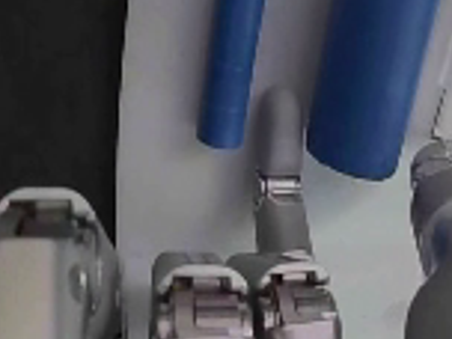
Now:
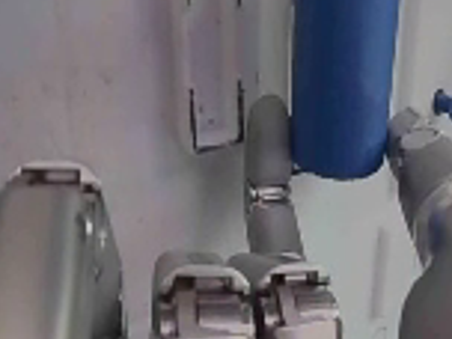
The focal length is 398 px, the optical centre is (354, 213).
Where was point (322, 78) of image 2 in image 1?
moved
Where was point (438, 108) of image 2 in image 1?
out of view
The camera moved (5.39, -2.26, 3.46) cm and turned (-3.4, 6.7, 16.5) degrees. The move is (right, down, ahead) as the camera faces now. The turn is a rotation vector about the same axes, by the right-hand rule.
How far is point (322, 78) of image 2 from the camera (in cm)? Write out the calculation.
In image 1: it moved, so can't triangulate
Depth by eye ~ 11.7 cm
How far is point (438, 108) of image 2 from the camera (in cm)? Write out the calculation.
In image 1: out of view, so can't triangulate
Depth by eye ~ 21.2 cm
